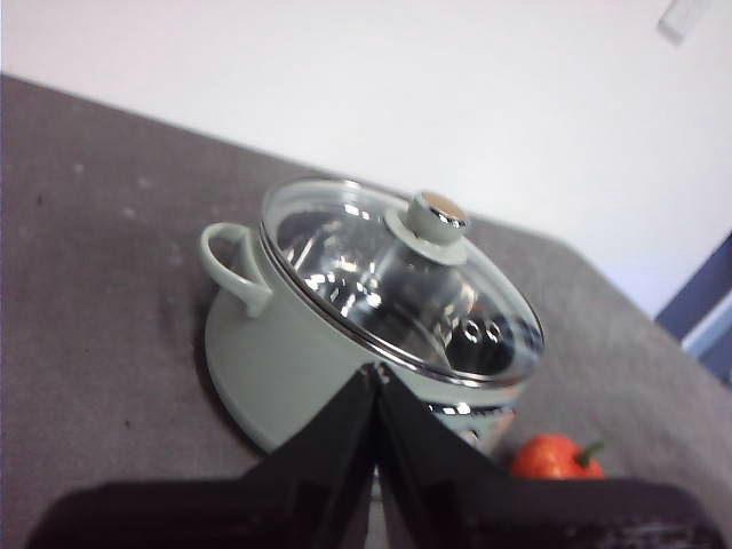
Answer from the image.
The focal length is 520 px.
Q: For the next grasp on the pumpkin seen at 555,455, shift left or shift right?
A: right
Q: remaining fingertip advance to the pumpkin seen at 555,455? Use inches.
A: 9.9 in
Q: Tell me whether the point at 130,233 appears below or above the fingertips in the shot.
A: above
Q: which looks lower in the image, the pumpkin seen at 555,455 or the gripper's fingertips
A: the pumpkin seen at 555,455
